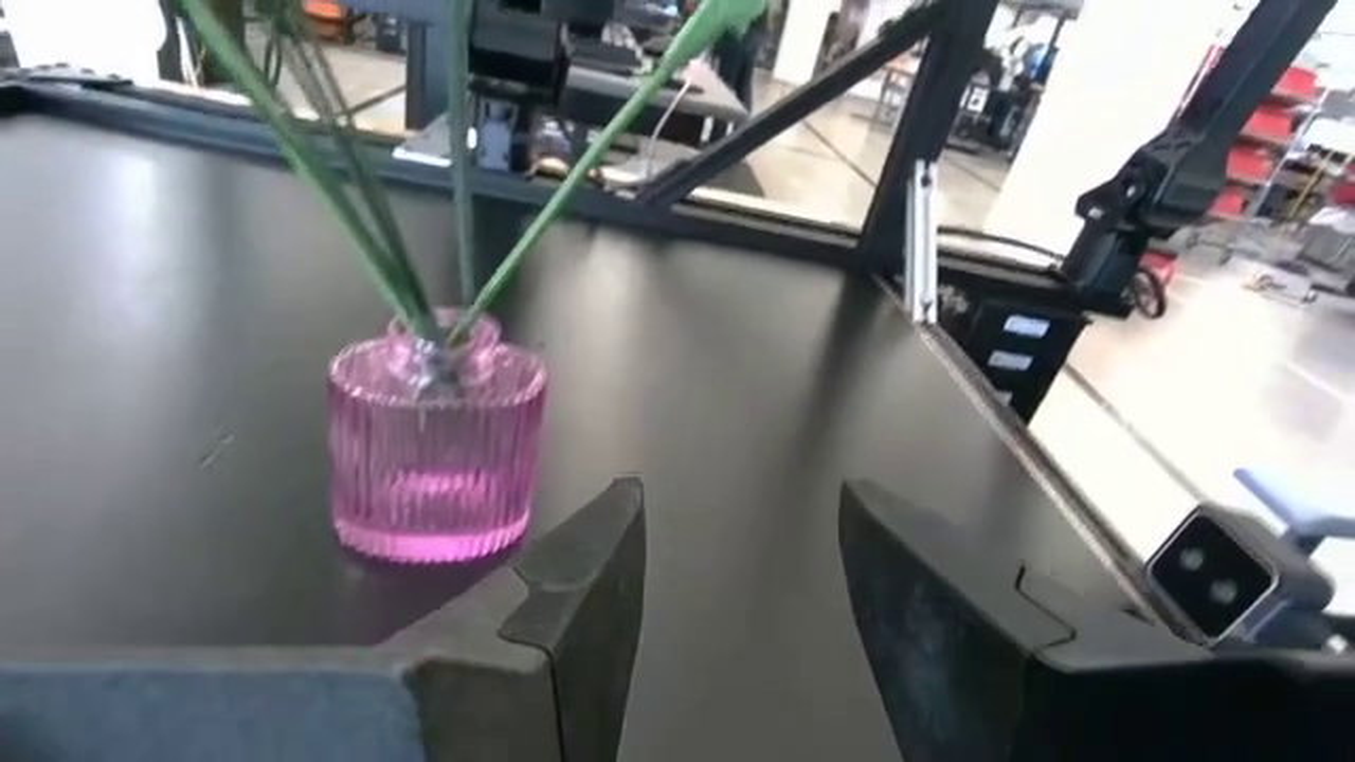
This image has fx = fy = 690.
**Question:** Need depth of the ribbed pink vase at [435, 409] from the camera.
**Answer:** The ribbed pink vase at [435, 409] sits about 20.8 centimetres away.

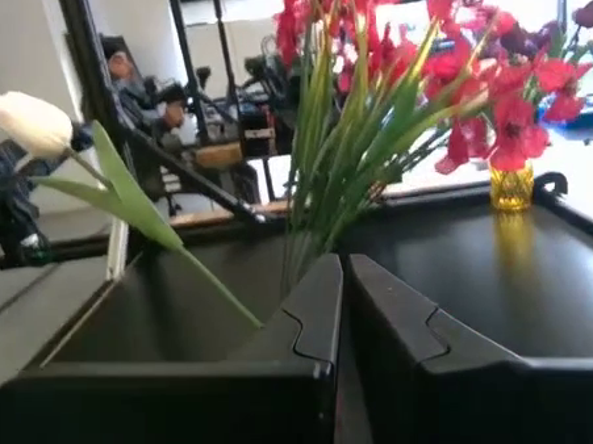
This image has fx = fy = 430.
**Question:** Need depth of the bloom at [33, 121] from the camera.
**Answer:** The bloom at [33, 121] sits about 26.3 centimetres away.

